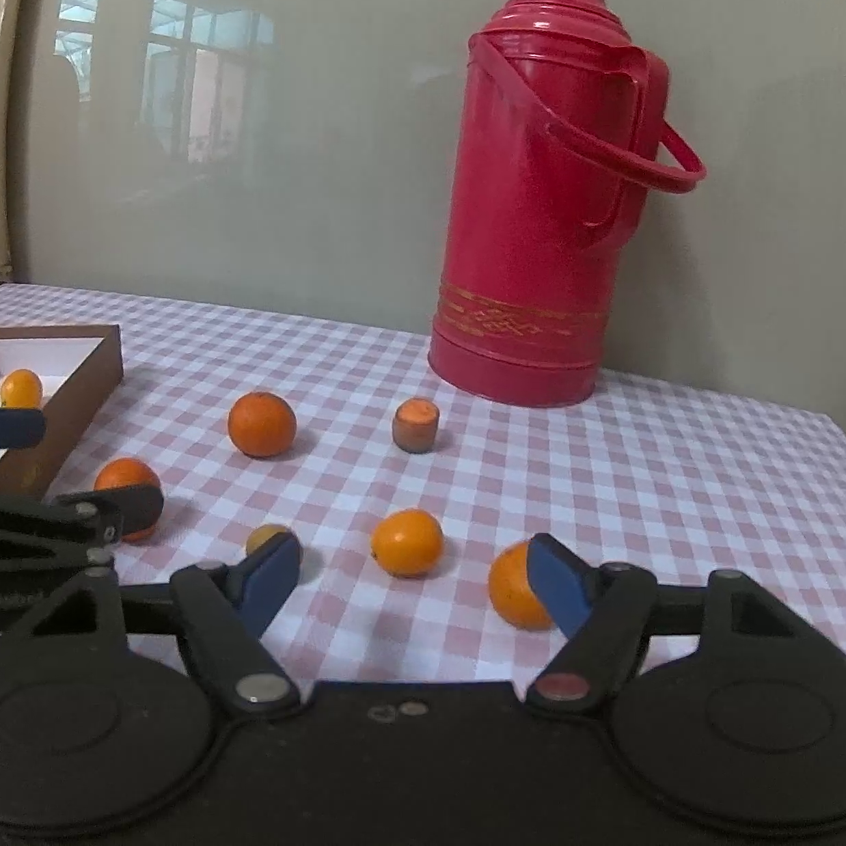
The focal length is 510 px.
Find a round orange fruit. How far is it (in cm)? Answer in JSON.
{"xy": [262, 424], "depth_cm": 28.7}
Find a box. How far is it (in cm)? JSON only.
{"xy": [87, 385], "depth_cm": 29.8}
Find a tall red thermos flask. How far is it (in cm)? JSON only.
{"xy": [565, 128], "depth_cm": 25.3}
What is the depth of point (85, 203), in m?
0.56
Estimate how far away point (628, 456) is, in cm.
34.6
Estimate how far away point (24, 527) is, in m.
0.11
